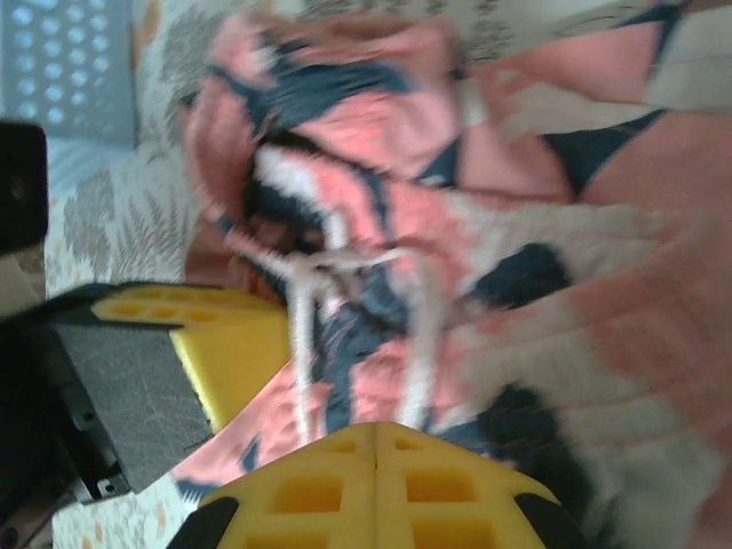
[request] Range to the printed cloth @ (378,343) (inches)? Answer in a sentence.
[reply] Measured from the camera, the printed cloth @ (378,343) is 5.0 in away.
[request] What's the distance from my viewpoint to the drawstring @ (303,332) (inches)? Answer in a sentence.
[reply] The camera sees the drawstring @ (303,332) at a depth of 5.7 in.
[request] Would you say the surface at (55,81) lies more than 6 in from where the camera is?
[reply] yes
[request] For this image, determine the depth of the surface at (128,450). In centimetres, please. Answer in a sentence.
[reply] The surface at (128,450) appears at a camera distance of 13.7 cm.
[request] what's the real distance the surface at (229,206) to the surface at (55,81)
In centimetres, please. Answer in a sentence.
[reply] A straight line from the surface at (229,206) to the surface at (55,81) would be 22.5 cm long.
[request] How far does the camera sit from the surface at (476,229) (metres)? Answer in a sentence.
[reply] The surface at (476,229) lies at roughly 0.111 m from the camera.
